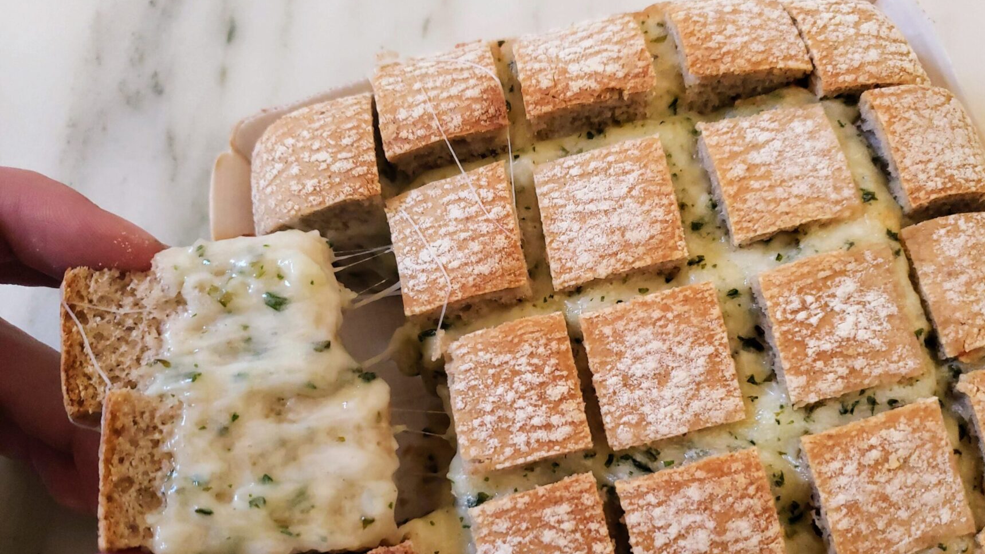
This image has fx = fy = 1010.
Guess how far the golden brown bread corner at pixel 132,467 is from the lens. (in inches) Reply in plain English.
It's about 8.4 inches away.

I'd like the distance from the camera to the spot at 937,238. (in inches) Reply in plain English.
About 8.9 inches from the camera.

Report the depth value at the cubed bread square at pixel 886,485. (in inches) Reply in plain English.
It's 8.4 inches away.

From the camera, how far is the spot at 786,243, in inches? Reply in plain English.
I'd say 9.1 inches.

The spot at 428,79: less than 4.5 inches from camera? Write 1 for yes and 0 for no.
0

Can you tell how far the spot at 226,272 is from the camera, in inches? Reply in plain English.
About 9.0 inches from the camera.

